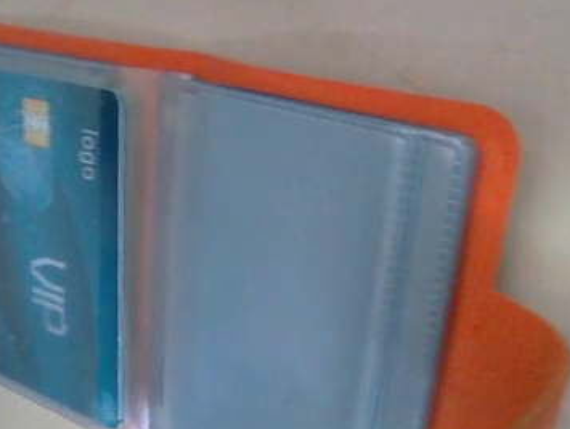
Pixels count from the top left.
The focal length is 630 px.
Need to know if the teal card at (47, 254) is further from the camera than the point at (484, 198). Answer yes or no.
yes

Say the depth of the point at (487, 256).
0.111 m

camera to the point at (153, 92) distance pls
0.140 m

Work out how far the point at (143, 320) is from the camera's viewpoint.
0.154 m

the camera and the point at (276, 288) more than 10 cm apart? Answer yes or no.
yes

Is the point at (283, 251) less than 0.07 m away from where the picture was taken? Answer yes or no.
no

